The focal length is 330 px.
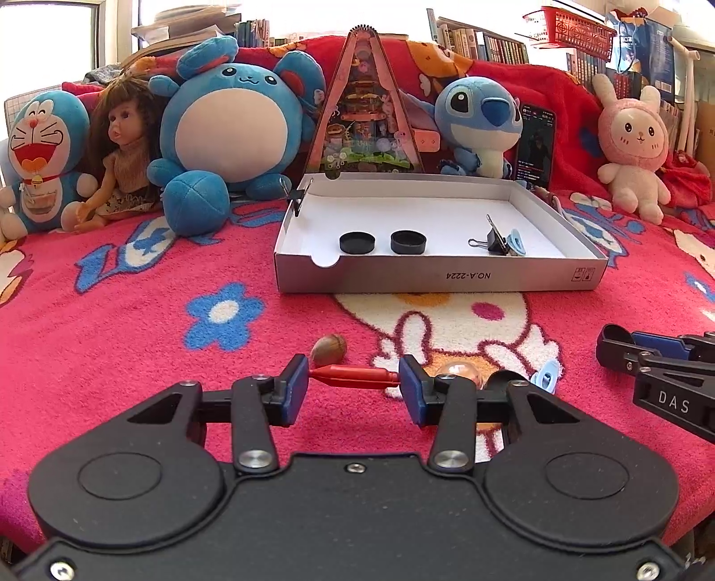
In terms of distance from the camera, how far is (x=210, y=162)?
0.380 m

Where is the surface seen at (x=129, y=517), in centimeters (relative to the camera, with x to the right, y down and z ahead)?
(-3.8, 3.9, 3.5)

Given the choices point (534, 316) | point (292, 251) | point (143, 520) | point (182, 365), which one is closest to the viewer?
point (143, 520)

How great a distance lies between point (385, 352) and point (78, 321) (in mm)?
261

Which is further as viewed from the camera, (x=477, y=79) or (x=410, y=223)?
(x=477, y=79)

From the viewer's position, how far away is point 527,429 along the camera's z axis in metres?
0.066

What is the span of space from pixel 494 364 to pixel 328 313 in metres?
0.122

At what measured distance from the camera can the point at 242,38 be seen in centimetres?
43.0

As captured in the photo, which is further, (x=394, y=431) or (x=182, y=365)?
(x=182, y=365)

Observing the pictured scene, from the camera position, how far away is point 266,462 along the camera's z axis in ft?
0.193

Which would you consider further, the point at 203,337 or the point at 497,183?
the point at 497,183

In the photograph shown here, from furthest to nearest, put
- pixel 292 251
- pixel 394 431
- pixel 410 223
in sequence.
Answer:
1. pixel 410 223
2. pixel 292 251
3. pixel 394 431

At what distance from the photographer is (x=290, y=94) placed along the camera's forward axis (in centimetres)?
40.8

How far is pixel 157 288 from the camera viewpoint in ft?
0.851

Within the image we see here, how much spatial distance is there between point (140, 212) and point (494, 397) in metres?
0.498

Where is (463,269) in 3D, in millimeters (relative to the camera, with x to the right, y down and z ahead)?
(84, -10, 249)

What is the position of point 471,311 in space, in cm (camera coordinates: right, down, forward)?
(8.9, 2.2, 24.4)

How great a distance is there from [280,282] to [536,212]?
1.090 ft

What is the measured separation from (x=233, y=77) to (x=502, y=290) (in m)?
0.408

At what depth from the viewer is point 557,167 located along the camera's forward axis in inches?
20.90

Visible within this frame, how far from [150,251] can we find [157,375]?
0.608 feet

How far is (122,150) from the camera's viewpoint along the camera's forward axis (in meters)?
0.384

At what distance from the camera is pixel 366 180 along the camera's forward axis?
43.8cm
